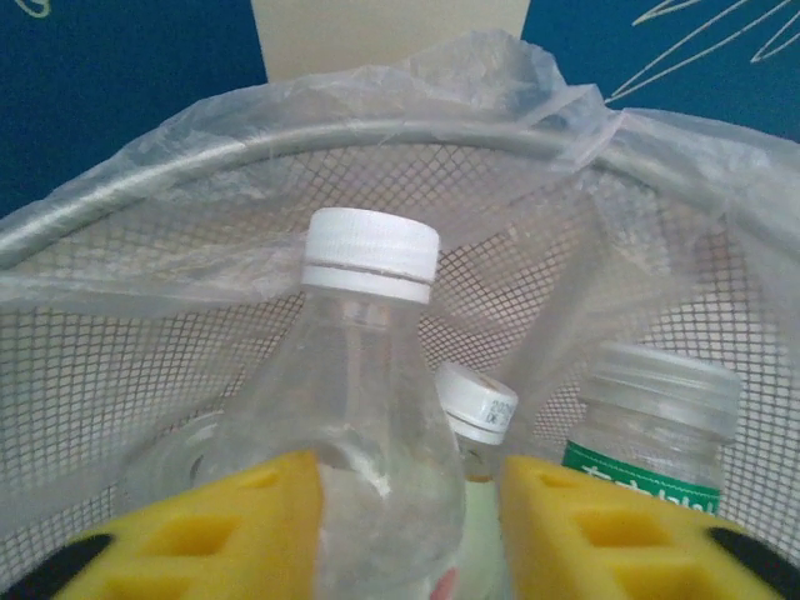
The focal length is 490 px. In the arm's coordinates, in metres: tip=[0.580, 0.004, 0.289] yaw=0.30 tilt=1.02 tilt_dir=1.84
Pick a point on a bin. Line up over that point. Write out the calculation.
Bin: at (376, 139)
Spot straight below the gripper: (407, 489)
Offset right in the picture: about -0.009 m
Offset up in the picture: about 0.086 m
Picture right, in the arm's axes = (cos(yaw), sin(yaw)) = (cos(0.30), sin(0.30)) = (0.955, 0.296)
Picture up, in the arm's axes = (-sin(yaw), cos(yaw)) = (-0.296, 0.955)
Move = offset right * picture right + offset up * picture up = -0.009 * (0.955, 0.296) + 0.086 * (-0.296, 0.955) = (-0.034, 0.079) m
New position = tip + move = (0.580, 0.004) + (-0.034, 0.079) = (0.546, 0.083) m
Length of the move = sqrt((-0.034)^2 + 0.079^2) = 0.086 m
Lined up to begin with (within 0.02 m)? 0.086 >= 0.02, so no
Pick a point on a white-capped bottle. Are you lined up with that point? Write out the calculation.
White-capped bottle: at (364, 376)
Spot straight below the gripper: (407, 489)
Offset right in the picture: about -0.009 m
Offset up in the picture: about 0.021 m
Picture right, in the arm's axes = (cos(yaw), sin(yaw)) = (cos(0.30), sin(0.30)) = (0.955, 0.296)
Picture up, in the arm's axes = (-sin(yaw), cos(yaw)) = (-0.296, 0.955)
Move = offset right * picture right + offset up * picture up = -0.009 * (0.955, 0.296) + 0.021 * (-0.296, 0.955) = (-0.015, 0.017) m
New position = tip + move = (0.580, 0.004) + (-0.015, 0.017) = (0.565, 0.021) m
Length of the move = sqrt((-0.015)^2 + 0.017^2) = 0.023 m
Lined up (within 0.02 m)? 0.023 >= 0.02, so no
